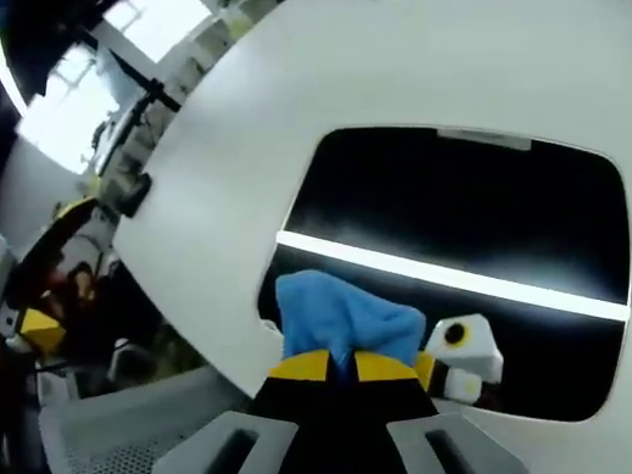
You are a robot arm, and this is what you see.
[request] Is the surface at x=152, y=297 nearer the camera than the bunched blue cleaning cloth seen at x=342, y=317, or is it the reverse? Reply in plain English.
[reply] Out of the surface at x=152, y=297 and the bunched blue cleaning cloth seen at x=342, y=317, closest to the camera is the bunched blue cleaning cloth seen at x=342, y=317.
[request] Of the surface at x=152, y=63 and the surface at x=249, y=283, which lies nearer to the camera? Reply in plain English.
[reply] Comparing the surface at x=152, y=63 with the surface at x=249, y=283, the nearer to the camera is the surface at x=249, y=283.
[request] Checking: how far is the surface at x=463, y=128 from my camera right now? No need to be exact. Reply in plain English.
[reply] The depth of the surface at x=463, y=128 is 141 mm.
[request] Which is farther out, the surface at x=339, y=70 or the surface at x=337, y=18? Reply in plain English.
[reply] Comparing the surface at x=339, y=70 with the surface at x=337, y=18, the object at greater depth is the surface at x=337, y=18.
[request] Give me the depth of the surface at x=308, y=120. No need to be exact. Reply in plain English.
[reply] The surface at x=308, y=120 appears at a camera distance of 230 mm.
